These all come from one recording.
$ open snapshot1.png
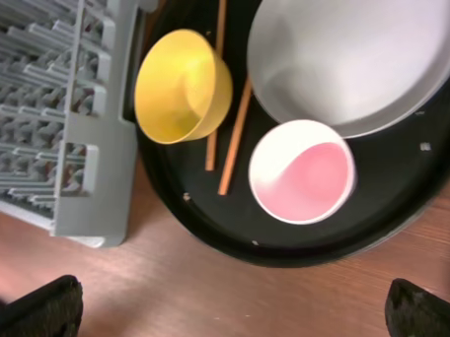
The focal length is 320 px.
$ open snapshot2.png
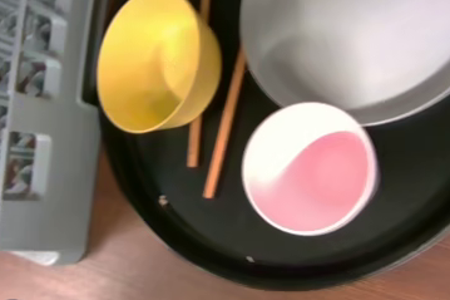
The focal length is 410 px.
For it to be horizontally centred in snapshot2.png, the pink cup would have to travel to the left.
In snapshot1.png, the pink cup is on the right.
